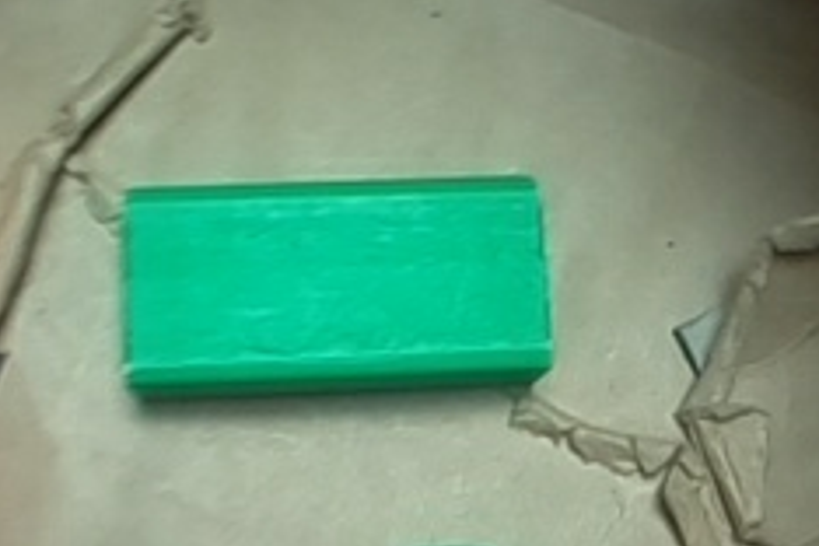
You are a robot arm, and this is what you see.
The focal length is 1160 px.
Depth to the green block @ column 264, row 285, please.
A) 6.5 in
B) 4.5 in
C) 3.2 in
A)
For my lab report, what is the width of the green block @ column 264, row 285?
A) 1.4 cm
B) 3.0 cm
B)
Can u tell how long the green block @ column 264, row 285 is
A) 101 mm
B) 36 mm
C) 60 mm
C)
